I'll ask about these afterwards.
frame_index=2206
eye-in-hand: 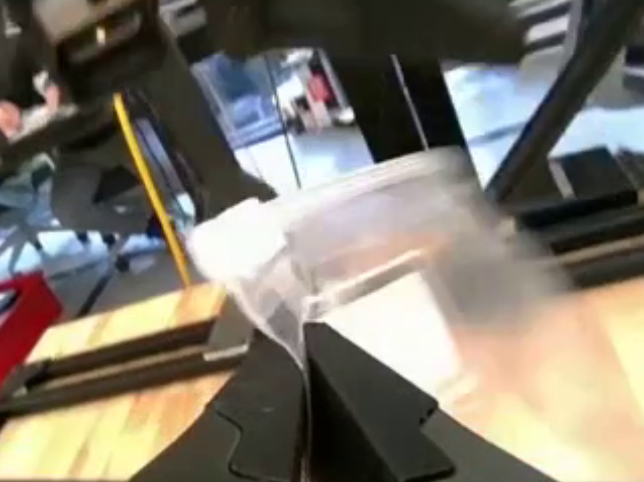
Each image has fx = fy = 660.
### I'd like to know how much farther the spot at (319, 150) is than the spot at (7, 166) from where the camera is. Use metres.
1.15

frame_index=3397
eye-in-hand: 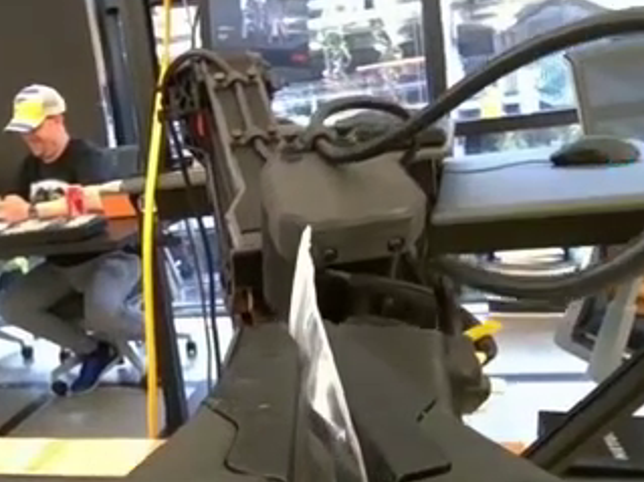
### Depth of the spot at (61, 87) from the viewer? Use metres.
3.10

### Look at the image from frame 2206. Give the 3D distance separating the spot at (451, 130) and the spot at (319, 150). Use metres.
1.94

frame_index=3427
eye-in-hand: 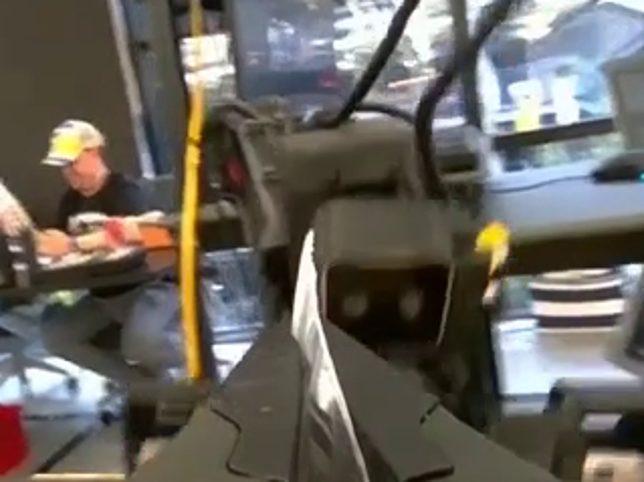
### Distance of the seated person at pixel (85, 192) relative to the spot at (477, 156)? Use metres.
2.19

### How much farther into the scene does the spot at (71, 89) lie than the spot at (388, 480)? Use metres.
3.12

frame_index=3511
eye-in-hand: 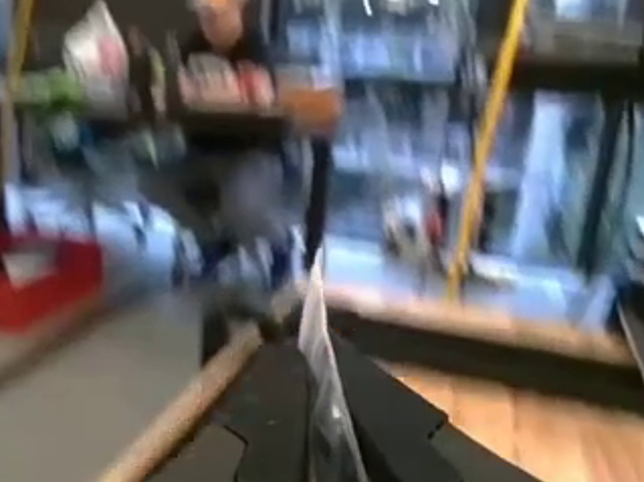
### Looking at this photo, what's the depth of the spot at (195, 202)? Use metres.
2.49

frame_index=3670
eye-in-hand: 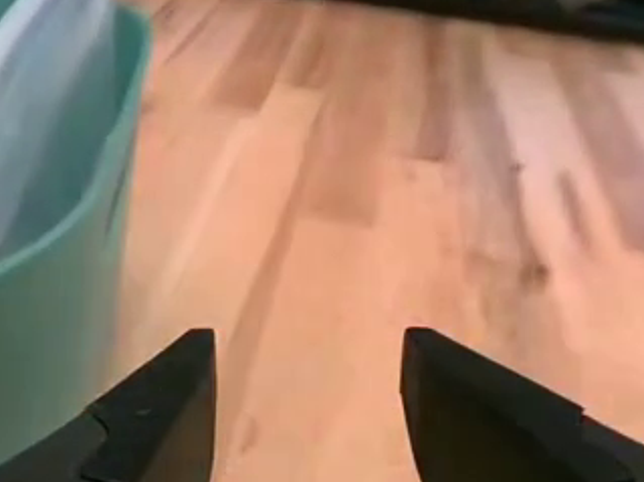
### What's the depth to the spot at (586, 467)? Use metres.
0.06

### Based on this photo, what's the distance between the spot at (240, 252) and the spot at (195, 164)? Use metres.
0.07

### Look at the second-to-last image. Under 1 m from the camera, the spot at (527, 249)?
no

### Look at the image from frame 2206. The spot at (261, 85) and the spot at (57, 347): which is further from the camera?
spot at (261, 85)

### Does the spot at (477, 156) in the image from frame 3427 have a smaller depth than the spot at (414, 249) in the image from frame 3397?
no

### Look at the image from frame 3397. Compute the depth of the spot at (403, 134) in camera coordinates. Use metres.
0.29

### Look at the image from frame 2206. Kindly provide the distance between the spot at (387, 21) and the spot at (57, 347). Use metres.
0.80

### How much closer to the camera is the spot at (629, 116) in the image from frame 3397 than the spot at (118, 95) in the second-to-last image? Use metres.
0.42

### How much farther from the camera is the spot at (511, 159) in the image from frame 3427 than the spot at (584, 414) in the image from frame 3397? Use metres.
2.68

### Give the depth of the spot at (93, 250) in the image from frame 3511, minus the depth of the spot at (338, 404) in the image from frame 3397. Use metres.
2.33

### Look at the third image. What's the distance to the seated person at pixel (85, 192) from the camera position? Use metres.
2.67

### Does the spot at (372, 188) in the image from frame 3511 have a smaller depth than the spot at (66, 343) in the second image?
no

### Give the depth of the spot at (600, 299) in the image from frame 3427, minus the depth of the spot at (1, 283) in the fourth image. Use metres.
0.51

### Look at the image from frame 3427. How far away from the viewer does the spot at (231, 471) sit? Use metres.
0.06

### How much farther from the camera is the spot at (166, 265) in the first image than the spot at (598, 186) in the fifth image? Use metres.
2.26

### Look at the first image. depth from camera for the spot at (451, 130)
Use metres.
1.18

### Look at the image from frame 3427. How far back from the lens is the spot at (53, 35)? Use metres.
3.15

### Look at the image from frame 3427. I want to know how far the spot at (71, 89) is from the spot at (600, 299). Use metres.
2.56

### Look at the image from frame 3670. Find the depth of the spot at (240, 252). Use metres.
0.29

